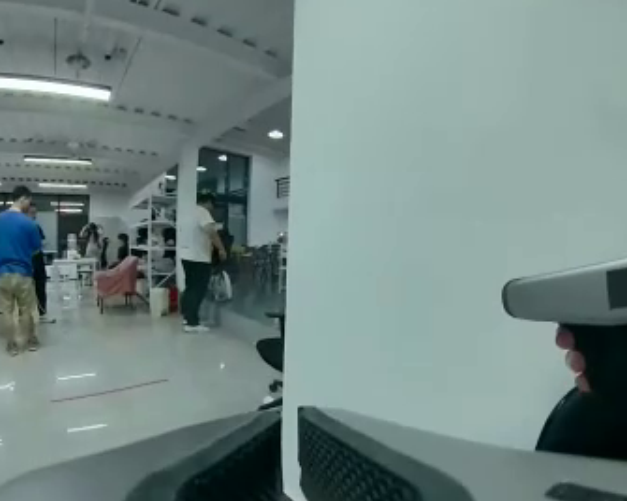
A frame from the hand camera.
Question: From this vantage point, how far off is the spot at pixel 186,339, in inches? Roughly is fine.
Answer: Its depth is about 115 in.

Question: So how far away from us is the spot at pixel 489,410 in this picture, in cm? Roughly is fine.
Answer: About 51 cm from the camera.

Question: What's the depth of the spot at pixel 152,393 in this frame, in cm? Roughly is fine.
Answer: 171 cm.

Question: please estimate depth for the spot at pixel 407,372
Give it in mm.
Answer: 653 mm from the camera.

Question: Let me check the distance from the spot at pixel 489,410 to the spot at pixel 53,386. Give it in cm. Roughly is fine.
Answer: roughly 266 cm

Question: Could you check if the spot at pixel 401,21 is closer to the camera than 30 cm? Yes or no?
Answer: no

